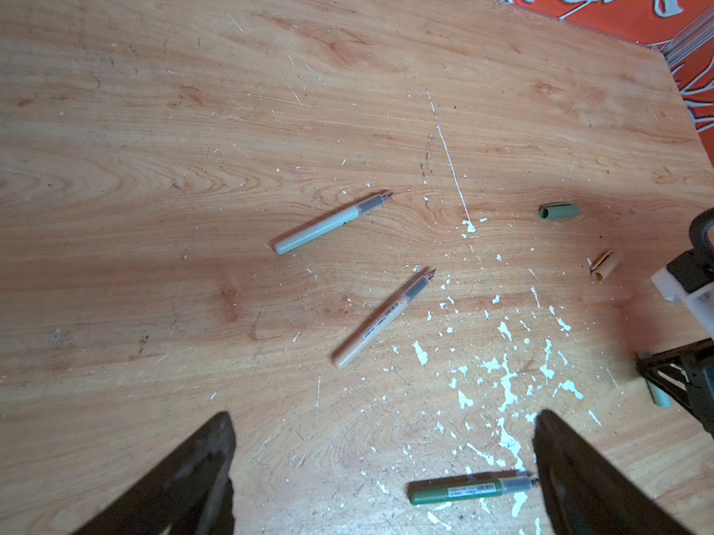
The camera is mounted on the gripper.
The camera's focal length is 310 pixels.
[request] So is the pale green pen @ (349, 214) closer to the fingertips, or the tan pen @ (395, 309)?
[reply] tan pen
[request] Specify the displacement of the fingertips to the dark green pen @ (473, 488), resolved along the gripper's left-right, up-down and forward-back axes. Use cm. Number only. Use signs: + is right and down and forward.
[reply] (7.5, 18.4, 7.9)
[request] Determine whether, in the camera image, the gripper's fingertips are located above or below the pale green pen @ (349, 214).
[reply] below
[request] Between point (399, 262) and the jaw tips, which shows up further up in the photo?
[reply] point (399, 262)
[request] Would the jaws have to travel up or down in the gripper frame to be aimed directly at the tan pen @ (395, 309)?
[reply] down
